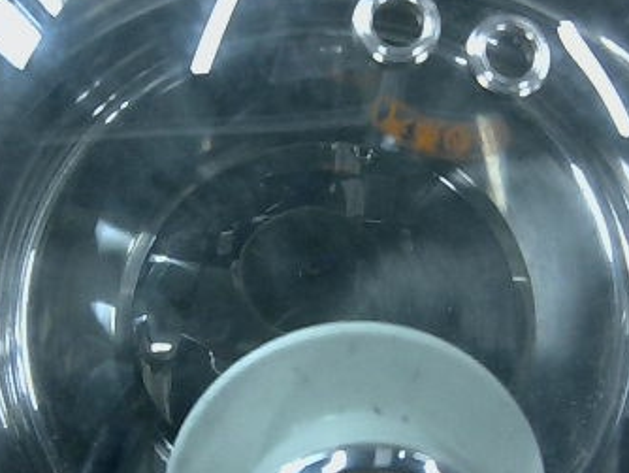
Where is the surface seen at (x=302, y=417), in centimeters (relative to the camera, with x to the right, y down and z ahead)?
(-0.2, 2.9, 14.3)

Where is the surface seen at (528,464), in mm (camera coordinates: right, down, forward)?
(37, 39, 152)

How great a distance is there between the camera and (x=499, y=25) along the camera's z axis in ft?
0.591

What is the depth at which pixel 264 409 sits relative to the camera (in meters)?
0.147

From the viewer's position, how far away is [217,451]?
0.491ft

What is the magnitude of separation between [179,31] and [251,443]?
88 millimetres

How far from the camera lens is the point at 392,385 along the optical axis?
0.145 m

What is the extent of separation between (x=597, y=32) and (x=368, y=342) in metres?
0.082

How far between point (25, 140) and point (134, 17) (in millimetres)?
36

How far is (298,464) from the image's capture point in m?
0.135

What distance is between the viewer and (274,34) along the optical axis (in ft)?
0.609

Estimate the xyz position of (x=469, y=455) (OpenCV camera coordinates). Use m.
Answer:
(0.025, 0.035, 0.139)

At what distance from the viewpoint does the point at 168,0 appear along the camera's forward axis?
0.595 ft

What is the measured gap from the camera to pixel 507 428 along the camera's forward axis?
5.93 inches

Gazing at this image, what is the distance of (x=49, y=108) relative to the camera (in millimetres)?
189
